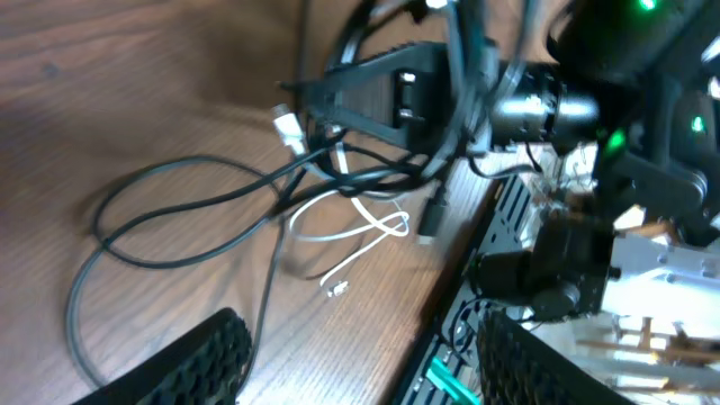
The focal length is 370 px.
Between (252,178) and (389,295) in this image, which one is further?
(389,295)

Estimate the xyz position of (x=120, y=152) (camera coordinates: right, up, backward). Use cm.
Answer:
(-18.2, 3.8, -27.3)

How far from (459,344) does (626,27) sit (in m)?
0.323

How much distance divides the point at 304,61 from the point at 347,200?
160 mm

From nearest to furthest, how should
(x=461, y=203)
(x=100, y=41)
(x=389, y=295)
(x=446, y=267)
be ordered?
(x=100, y=41), (x=389, y=295), (x=446, y=267), (x=461, y=203)

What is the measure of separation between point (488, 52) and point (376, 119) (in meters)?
0.072

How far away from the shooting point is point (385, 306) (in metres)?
0.385

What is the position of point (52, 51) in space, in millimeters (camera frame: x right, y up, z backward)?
(-225, 110, -262)

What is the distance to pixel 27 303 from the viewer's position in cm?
22.3

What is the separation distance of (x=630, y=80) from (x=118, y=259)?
13.62 inches

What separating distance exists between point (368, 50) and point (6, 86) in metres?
0.351

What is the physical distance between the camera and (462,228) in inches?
19.34

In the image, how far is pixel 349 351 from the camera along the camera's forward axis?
1.139ft

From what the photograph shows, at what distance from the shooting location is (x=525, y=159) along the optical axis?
2.078 feet

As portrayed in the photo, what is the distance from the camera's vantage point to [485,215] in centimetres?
51.4

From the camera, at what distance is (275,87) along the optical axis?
36.9 cm

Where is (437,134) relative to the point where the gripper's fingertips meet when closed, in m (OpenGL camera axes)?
(0.044, 0.074, -0.117)

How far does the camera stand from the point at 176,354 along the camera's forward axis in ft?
0.225

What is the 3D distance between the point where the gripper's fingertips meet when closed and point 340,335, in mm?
268

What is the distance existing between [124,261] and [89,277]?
0.022 meters

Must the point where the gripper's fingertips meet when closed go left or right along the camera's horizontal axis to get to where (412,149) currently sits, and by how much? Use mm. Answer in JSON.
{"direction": "right", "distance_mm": 31}

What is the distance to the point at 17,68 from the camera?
0.248 meters

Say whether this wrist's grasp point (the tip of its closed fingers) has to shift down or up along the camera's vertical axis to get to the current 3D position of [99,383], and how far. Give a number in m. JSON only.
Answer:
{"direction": "down", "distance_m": 0.083}

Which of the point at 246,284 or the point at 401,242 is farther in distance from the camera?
the point at 401,242

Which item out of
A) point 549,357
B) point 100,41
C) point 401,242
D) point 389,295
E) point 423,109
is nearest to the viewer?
point 549,357

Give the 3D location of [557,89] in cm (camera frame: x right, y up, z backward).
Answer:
(11.8, 6.9, -22.0)

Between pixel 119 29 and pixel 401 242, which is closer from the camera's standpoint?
pixel 119 29
